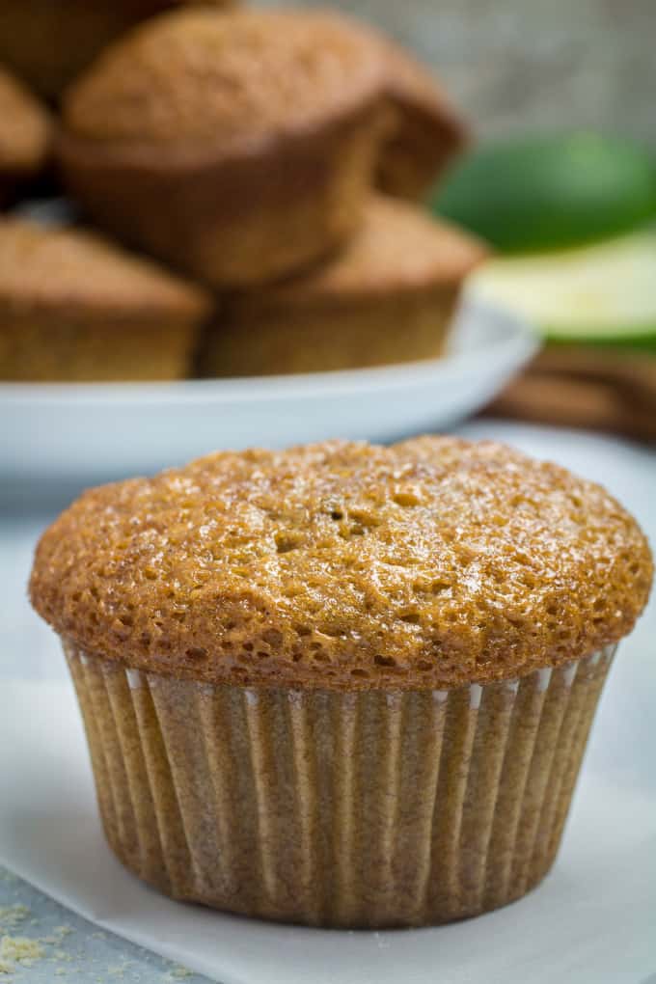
[INFO] nearer of the muffin paper liner and the baked good near 228,139: the muffin paper liner
[INFO] the baked good near 228,139 real width: 6.9 centimeters
[INFO] the golden brown muffin top near 224,77 overall length: 6.7 centimeters
[INFO] the golden brown muffin top near 224,77 depth (from camera): 42.0 centimeters
[INFO] the golden brown muffin top near 224,77 to the baked good near 228,139 straight line: 1.5 centimeters
